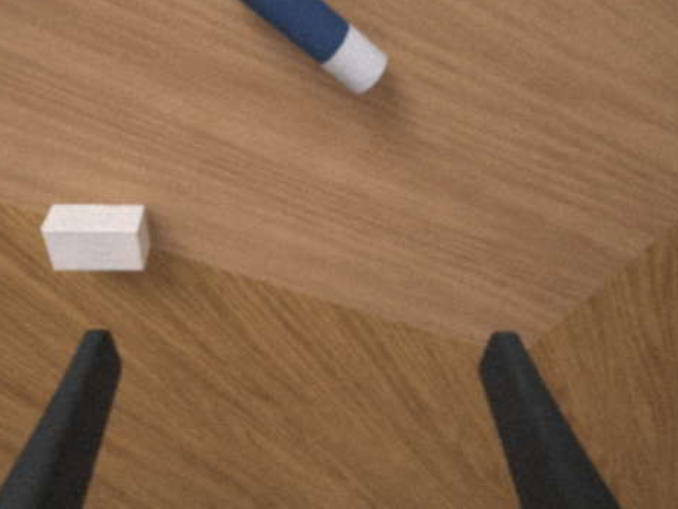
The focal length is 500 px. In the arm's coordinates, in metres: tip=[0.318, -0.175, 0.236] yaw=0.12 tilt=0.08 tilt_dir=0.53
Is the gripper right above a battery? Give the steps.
Battery: pixel (314, 29)
Spot straight below the gripper: (272, 96)
Offset right in the picture ≈ 0.014 m
Offset up in the picture ≈ 0.033 m
Picture right, in the arm's axes = (cos(yaw), sin(yaw)) = (cos(0.12), sin(0.12)) = (0.993, 0.120)
Picture up, in the arm's axes = (-sin(yaw), cos(yaw)) = (-0.120, 0.993)
Move = offset right · picture right + offset up · picture up = 0.014 · (0.993, 0.120) + 0.033 · (-0.120, 0.993) = (0.010, 0.034) m
New position = tip + move = (0.318, -0.175) + (0.010, 0.034) = (0.328, -0.141) m
Length of the move = √(0.010² + 0.034²) = 0.035 m
Lined up (within 0.02 m)? 0.035 ≥ 0.02, so no
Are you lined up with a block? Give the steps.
Block: pixel (97, 236)
Spot straight below the gripper: (272, 96)
Offset right in the picture ≈ -0.083 m
Offset up in the picture ≈ -0.056 m
Picture right, in the arm's axes = (cos(yaw), sin(yaw)) = (cos(0.12), sin(0.12)) = (0.993, 0.120)
Picture up, in the arm's axes = (-sin(yaw), cos(yaw)) = (-0.120, 0.993)
Move = offset right · picture right + offset up · picture up = -0.083 · (0.993, 0.120) + (-0.056) · (-0.120, 0.993) = (-0.076, -0.066) m
New position = tip + move = (0.318, -0.175) + (-0.076, -0.066) = (0.242, -0.241) m
Length of the move = √((-0.076)² + (-0.066)²) = 0.101 m
Lined up (within 0.02 m)? 0.101 ≥ 0.02, so no
